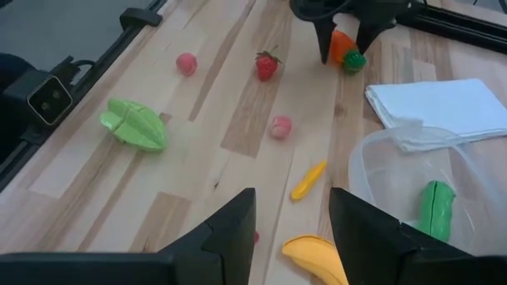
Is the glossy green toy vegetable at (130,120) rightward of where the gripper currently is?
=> No
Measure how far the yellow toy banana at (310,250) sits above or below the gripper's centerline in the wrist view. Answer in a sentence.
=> I'd say 4.8 in down.
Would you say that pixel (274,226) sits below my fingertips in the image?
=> Yes.
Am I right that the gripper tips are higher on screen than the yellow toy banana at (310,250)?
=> Yes.
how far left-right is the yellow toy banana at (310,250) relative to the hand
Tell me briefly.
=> Something like 1.2 in right.
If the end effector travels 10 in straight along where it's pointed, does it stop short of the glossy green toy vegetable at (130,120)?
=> No
